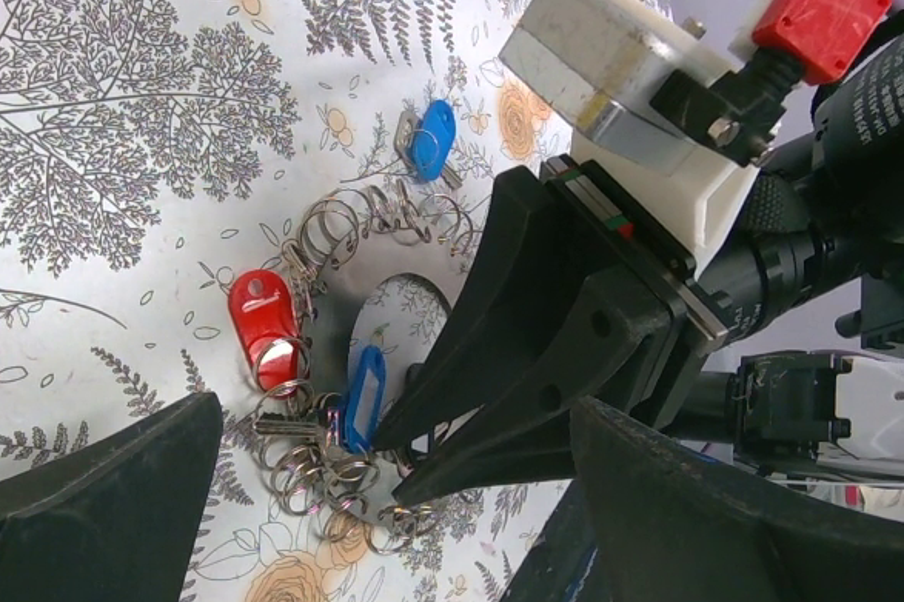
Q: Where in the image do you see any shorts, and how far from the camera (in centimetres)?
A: I'd need a view that shows the shorts, and this one doesn't.
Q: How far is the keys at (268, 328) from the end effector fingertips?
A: I'd put it at 8.3 cm.
